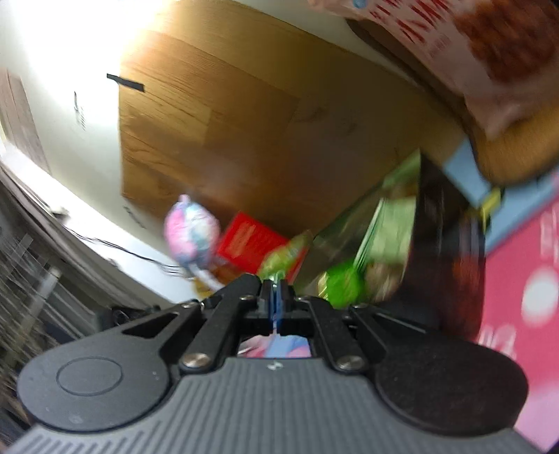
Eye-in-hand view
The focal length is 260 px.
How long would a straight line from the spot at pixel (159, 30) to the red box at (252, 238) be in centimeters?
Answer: 40.5 cm
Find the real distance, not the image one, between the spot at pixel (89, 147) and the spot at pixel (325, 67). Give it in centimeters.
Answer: 68.6 cm
